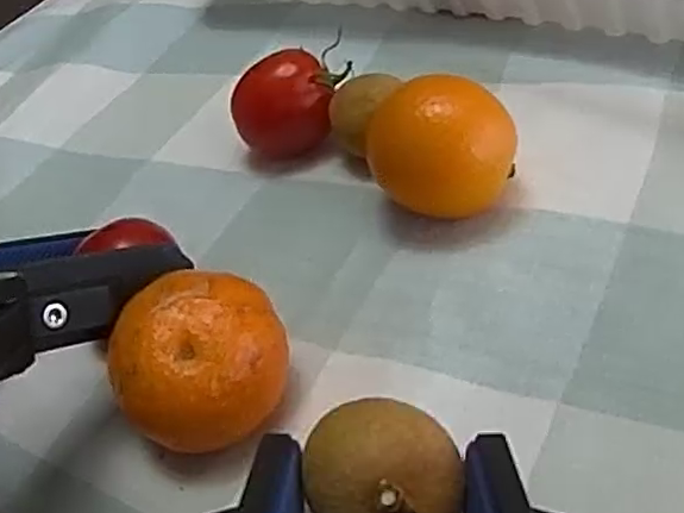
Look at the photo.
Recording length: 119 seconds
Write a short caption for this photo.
Robot grippers work among colorful round produce on a checked tablecloth.
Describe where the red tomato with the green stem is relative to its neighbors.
It is on the cloth to the left of a small brown fruit and a smooth orange fruit.
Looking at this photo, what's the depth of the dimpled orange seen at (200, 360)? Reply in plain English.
The dimpled orange seen at (200, 360) is at a depth of 13.8 cm.
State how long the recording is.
The recording is 119 seconds long.
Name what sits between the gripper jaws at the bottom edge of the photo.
a brown, kiwi-like fruit
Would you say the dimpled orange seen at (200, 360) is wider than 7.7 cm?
No
